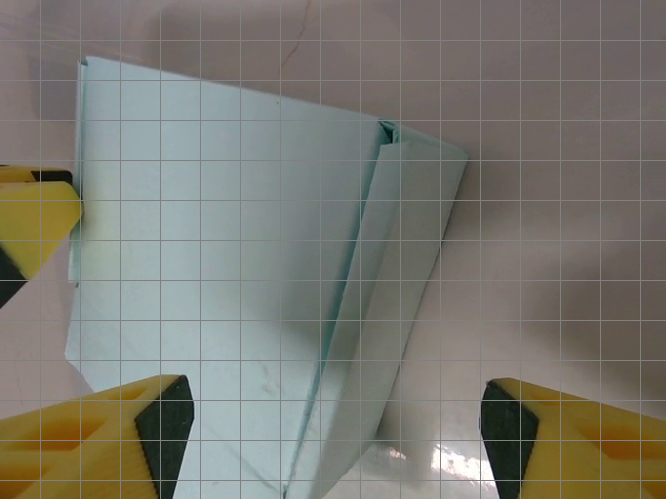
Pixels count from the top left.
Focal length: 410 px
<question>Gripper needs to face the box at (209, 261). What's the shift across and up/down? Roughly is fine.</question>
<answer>0.04m left, 0.01m up</answer>
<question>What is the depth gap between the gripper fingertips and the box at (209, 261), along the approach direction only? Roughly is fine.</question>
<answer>around 0.04m</answer>
